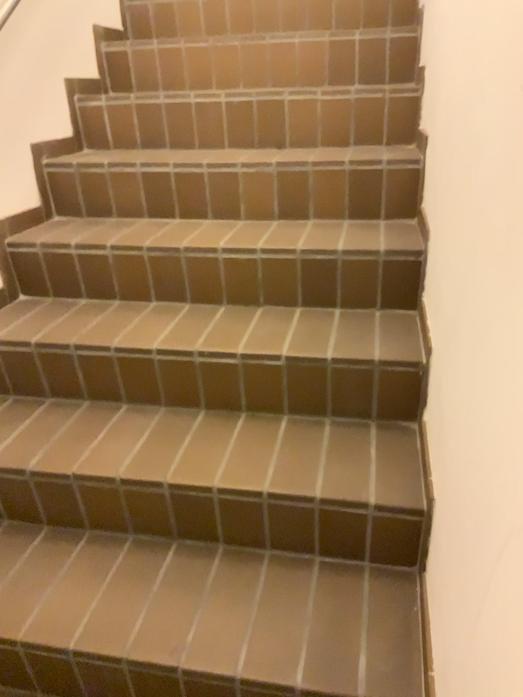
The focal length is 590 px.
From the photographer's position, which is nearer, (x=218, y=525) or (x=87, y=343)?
(x=218, y=525)

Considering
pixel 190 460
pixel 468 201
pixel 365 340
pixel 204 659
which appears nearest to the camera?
pixel 468 201

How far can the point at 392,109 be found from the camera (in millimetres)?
1896

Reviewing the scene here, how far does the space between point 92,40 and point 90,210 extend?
73cm

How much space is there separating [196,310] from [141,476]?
1.71 feet

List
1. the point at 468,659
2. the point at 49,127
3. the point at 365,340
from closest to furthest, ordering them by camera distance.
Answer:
the point at 468,659
the point at 365,340
the point at 49,127

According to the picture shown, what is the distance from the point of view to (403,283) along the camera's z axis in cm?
152

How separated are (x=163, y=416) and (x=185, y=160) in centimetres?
82

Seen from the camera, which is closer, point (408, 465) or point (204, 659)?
point (204, 659)

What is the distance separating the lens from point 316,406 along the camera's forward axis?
1.42m

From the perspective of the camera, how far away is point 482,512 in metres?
0.65

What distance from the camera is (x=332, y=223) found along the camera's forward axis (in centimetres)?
171

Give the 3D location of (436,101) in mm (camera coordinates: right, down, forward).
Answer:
(406, -555, 1356)

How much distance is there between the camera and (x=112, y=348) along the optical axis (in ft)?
4.80

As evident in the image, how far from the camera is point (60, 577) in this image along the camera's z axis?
1225 millimetres

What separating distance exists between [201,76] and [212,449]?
1.52m

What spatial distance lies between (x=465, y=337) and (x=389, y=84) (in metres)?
1.48

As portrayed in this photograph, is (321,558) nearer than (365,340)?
Yes

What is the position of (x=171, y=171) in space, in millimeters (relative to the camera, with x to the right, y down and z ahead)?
(-275, -525, 1818)

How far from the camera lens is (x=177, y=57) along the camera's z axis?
7.24ft

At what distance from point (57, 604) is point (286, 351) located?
715 mm

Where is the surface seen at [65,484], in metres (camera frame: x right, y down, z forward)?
(-0.43, 0.32, 1.30)

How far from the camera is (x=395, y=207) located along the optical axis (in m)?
1.72
